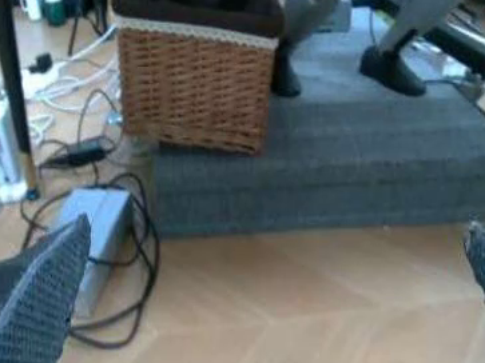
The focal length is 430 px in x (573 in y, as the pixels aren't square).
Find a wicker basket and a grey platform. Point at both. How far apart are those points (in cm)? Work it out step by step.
Wicker basket: pixel (194, 80), depth ≈ 84.3 cm
Grey platform: pixel (357, 154), depth ≈ 90.8 cm
Difference in the image plane ≈ 35.1 cm
Depth difference = 90.8 - 84.3 = 6.5 cm
Total distance = √(difference in the image plane² + depth difference²) = √(35.1² + 6.5²) = 35.7 cm
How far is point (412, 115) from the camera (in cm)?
103.6
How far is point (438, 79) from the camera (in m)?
1.163
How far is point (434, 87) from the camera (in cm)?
114.8
